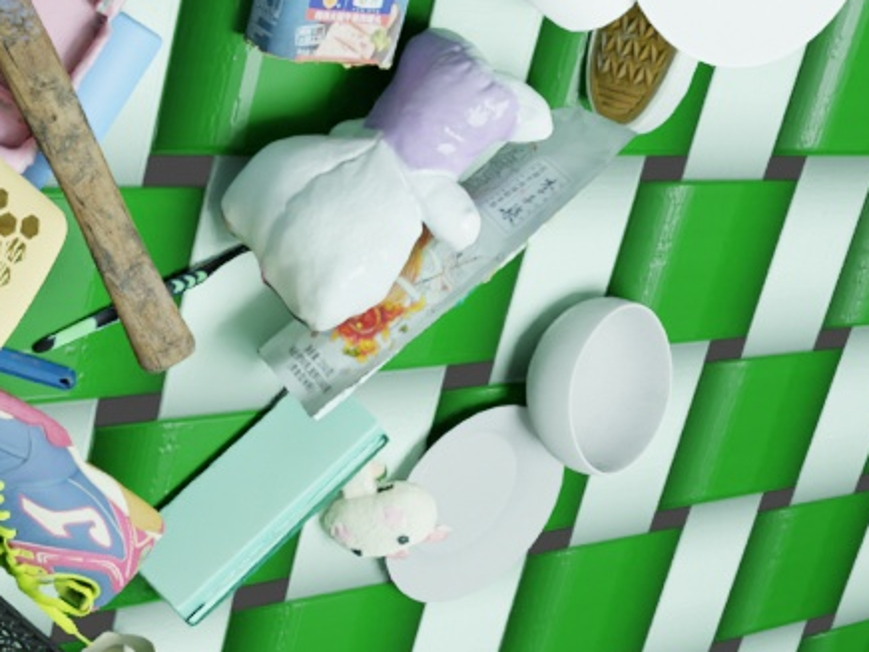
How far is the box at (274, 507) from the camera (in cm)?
125.3
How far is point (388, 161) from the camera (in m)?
1.093
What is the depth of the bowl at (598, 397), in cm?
139.6
